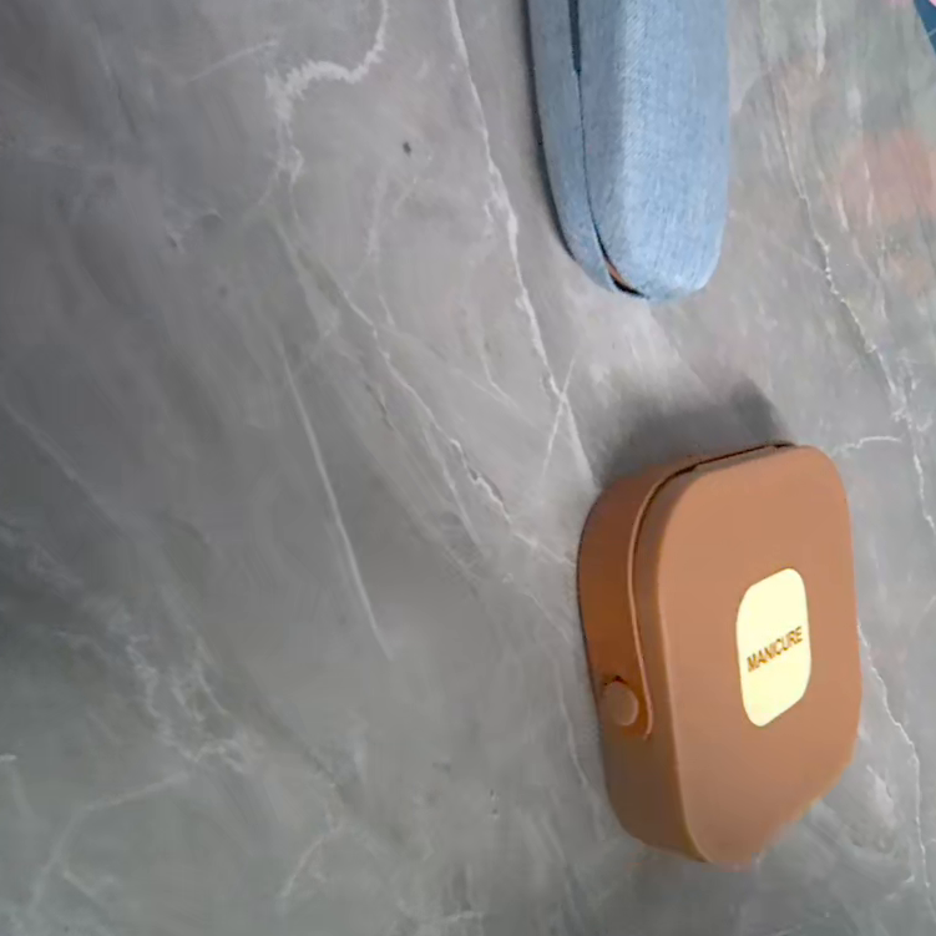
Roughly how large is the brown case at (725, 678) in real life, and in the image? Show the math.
True size ≈ 10.8 cm
Edge pixels: (704, 458), (744, 863)
Apparent size = √((744 − 704)² + (863 − 458)²) = 407 px
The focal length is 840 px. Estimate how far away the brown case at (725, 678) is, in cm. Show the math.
Distance from the camera = focal length × true size / apparent size = 840 × 10.8 / 407 = 22.3 cm
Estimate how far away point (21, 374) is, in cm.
13.5
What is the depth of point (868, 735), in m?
0.356
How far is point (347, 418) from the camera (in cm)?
17.7
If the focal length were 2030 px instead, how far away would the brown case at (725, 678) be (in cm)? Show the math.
Distance from the camera = focal length × true size / apparent size = 2030 × 10.8 / 407 = 53.9 cm
